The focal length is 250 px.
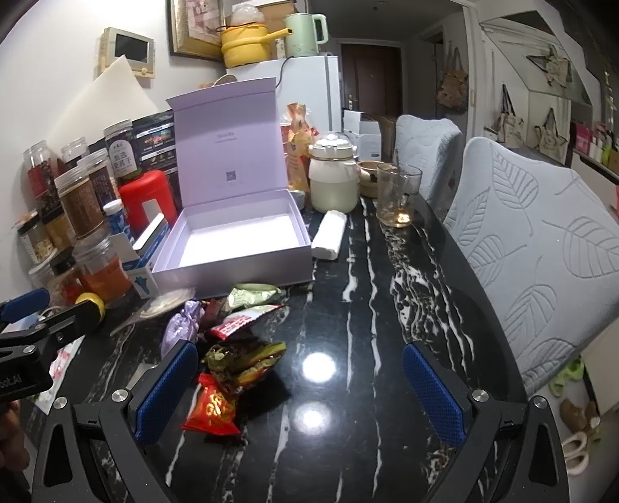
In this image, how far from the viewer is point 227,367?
0.181 meters

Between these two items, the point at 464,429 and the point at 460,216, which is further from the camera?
the point at 460,216

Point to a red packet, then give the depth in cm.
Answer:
(212, 408), 16.4 cm

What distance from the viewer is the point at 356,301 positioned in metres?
0.305

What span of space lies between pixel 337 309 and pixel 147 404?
255 mm

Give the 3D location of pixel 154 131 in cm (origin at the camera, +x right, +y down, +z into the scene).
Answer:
(-31.9, -25.8, 40.4)

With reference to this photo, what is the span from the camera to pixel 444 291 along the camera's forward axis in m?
0.309

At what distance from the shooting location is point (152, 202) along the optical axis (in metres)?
0.355

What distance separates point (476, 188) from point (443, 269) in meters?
0.206

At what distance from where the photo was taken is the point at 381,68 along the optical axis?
2886mm

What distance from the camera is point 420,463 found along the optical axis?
0.136m

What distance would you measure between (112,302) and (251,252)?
251 millimetres

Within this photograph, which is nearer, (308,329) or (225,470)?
(225,470)

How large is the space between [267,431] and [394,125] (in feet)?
3.903

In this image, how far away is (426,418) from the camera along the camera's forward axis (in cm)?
17.2

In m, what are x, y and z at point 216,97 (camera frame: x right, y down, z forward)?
(-0.186, -0.322, 0.417)

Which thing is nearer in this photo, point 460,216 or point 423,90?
point 460,216

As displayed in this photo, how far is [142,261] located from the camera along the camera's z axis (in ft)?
0.950
